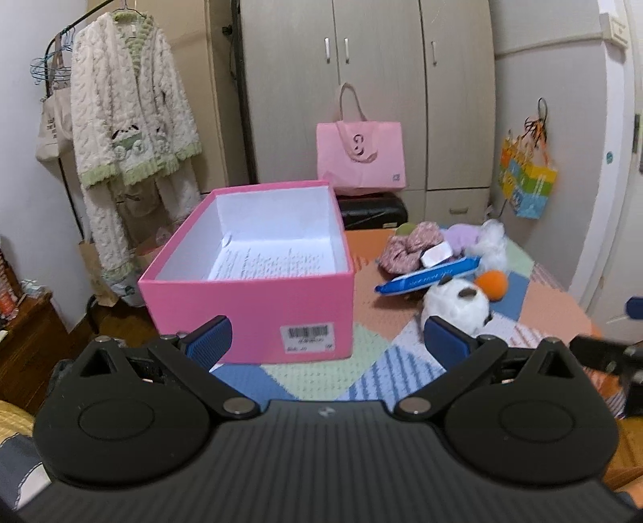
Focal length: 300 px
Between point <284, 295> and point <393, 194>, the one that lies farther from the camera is point <393, 194>.
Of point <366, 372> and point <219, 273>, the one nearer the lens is point <366, 372>.
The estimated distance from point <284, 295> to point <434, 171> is 46 inches.
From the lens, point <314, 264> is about 19 inches away.
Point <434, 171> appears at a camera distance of 48 inches.
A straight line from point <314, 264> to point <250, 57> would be 37 inches long.
